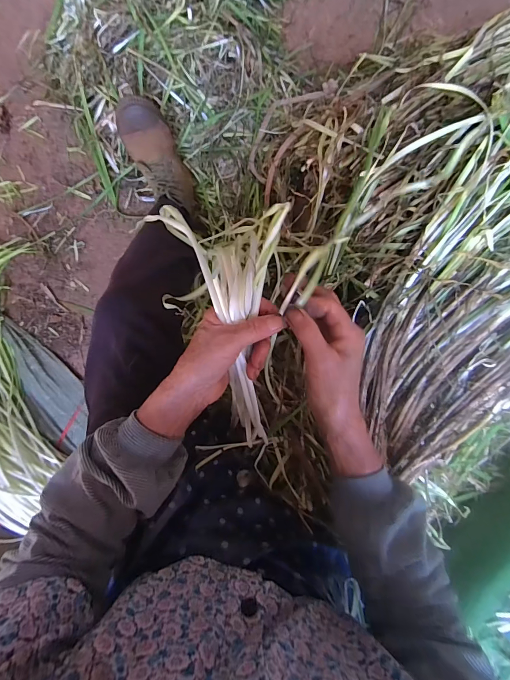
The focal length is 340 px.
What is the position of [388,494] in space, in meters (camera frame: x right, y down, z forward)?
(0.123, 0.142, 0.316)

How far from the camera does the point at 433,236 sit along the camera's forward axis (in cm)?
38.6

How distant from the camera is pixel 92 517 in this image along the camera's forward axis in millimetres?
285

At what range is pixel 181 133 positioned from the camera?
699 mm

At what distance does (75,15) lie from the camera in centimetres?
74.0

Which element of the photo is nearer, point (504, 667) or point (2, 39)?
point (504, 667)

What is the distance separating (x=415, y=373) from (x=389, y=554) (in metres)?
0.21

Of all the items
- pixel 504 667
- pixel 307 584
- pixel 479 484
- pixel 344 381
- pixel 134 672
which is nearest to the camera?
pixel 134 672

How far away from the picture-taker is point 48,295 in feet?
2.37

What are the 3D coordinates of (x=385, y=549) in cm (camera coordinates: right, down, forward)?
(11.2, 18.0, 29.5)

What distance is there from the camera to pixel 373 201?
42.2 cm

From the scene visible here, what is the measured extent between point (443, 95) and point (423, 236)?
205 mm

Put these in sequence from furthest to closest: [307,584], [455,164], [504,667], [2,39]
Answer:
[2,39]
[504,667]
[455,164]
[307,584]

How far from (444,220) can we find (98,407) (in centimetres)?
44.3

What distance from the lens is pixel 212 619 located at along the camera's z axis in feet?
0.83

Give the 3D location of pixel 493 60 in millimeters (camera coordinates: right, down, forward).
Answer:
(304, -355, 436)

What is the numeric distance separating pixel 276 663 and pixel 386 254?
0.40 metres

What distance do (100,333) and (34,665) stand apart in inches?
10.59

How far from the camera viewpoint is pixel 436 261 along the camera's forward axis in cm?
38.5

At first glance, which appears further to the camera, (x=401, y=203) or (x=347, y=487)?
(x=401, y=203)

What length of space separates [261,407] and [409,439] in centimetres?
19.8

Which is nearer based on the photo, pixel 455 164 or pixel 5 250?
pixel 455 164

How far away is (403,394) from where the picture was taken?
44.0 cm
